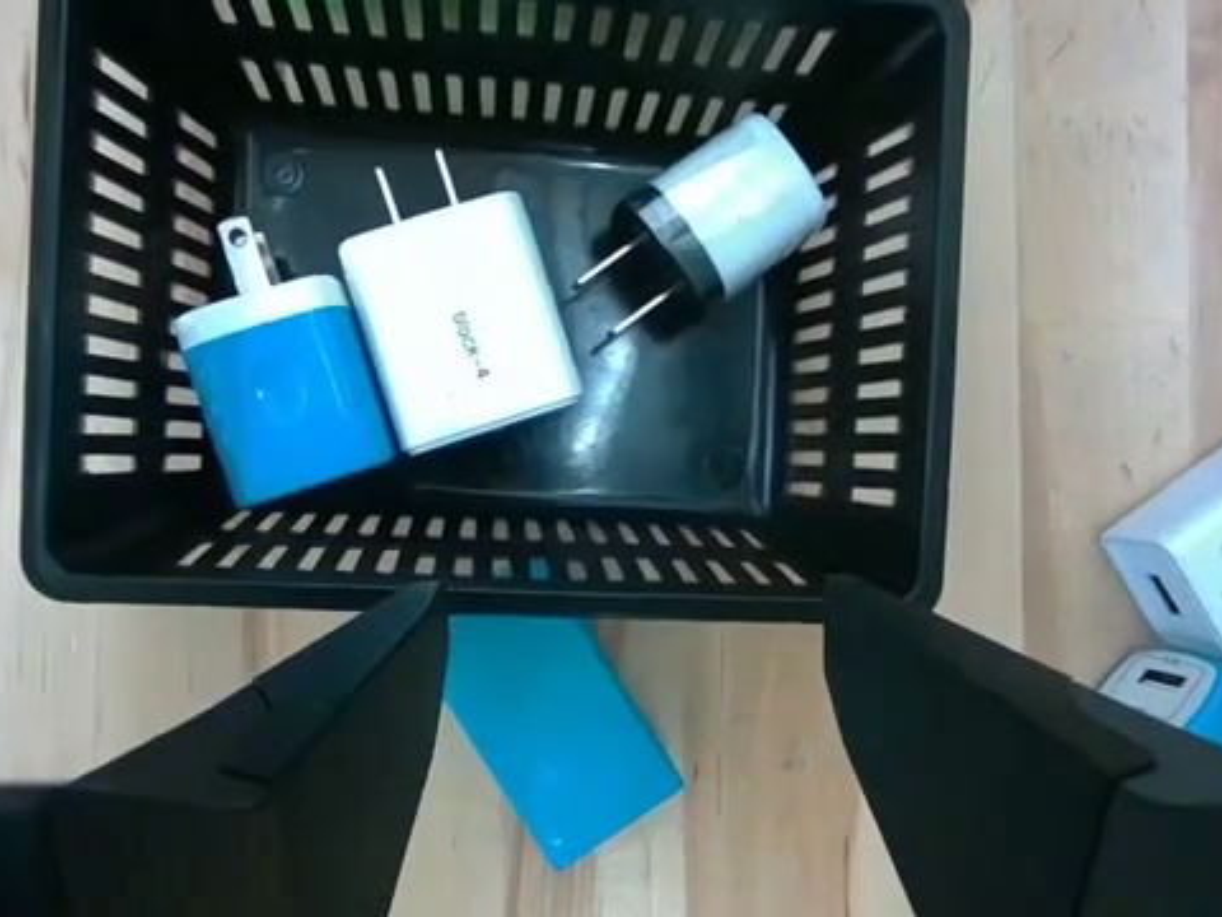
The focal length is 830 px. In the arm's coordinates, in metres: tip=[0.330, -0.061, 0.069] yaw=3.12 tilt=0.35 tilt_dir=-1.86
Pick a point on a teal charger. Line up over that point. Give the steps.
Teal charger: at (286, 403)
Spot straight below the gripper: (607, 575)
Error right in the image ≈ -0.057 m
Error up in the image ≈ 0.030 m
Image right, in the arm's axes = (cos(yaw), sin(yaw)) = (cos(3.12), sin(3.12)) = (-1.000, 0.022)
Image up, in the arm's axes = (-sin(yaw), cos(yaw)) = (-0.022, -1.000)
Move = error right × image right + error up × image up = -0.057 × (-1.000, 0.022) + 0.030 × (-0.022, -1.000) = (0.056, -0.031) m
Target = tip + move = (0.330, -0.061) + (0.056, -0.031) = (0.386, -0.092) m
Distance to move = √(0.056² + (-0.031)²) = 0.064 m
Lined up to begin with (within 0.02 m)? 0.064 ≥ 0.02, so no
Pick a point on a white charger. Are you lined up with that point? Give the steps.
White charger: at (462, 332)
Spot straight below the gripper: (607, 575)
Error right in the image ≈ -0.025 m
Error up in the image ≈ 0.044 m
Image right, in the arm's axes = (cos(yaw), sin(yaw)) = (cos(3.12), sin(3.12)) = (-1.000, 0.022)
Image up, in the arm's axes = (-sin(yaw), cos(yaw)) = (-0.022, -1.000)
Move = error right × image right + error up × image up = -0.025 × (-1.000, 0.022) + 0.044 × (-0.022, -1.000) = (0.024, -0.045) m
Target = tip + move = (0.330, -0.061) + (0.024, -0.045) = (0.354, -0.106) m
Distance to move = √(0.024² + (-0.045)²) = 0.051 m
Lined up (within 0.02 m)? 0.051 ≥ 0.02, so no
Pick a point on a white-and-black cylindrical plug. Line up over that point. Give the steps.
White-and-black cylindrical plug: at (724, 217)
Spot straight below the gripper: (607, 575)
Error right in the image ≈ 0.027 m
Error up in the image ≈ 0.068 m
Image right, in the arm's axes = (cos(yaw), sin(yaw)) = (cos(3.12), sin(3.12)) = (-1.000, 0.022)
Image up, in the arm's axes = (-sin(yaw), cos(yaw)) = (-0.022, -1.000)
Move = error right × image right + error up × image up = 0.027 × (-1.000, 0.022) + 0.068 × (-0.022, -1.000) = (-0.028, -0.067) m
Target = tip + move = (0.330, -0.061) + (-0.028, -0.067) = (0.302, -0.128) m
Distance to move = √((-0.028)² + (-0.067)²) = 0.073 m
Lined up to begin with (within 0.02 m)? 0.073 ≥ 0.02, so no
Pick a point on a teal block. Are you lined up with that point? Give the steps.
Teal block: at (556, 739)
Spot straight below the gripper: (607, 575)
Error right in the image ≈ -0.005 m
Error up in the image ≈ -0.041 m
Image right, in the arm's axes = (cos(yaw), sin(yaw)) = (cos(3.12), sin(3.12)) = (-1.000, 0.022)
Image up, in the arm's axes = (-sin(yaw), cos(yaw)) = (-0.022, -1.000)
Move = error right × image right + error up × image up = -0.005 × (-1.000, 0.022) + (-0.041) × (-0.022, -1.000) = (0.006, 0.041) m
Target = tip + move = (0.330, -0.061) + (0.006, 0.041) = (0.336, -0.020) m
Distance to move = √(0.006² + 0.041²) = 0.041 m
Lined up (within 0.02 m)? 0.041 ≥ 0.02, so no
